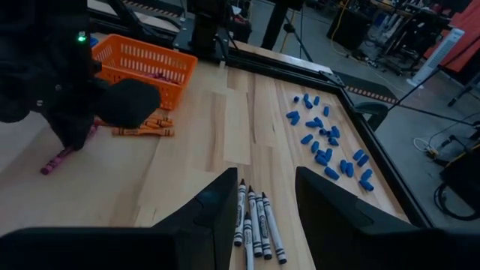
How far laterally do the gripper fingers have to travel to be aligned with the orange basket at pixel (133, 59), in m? Left: 0.206 m
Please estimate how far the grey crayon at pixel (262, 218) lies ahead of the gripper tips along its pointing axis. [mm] Approx. 140 mm
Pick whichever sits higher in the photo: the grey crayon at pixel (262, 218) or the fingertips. The fingertips
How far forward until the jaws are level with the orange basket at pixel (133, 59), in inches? Approx. 14.3 in
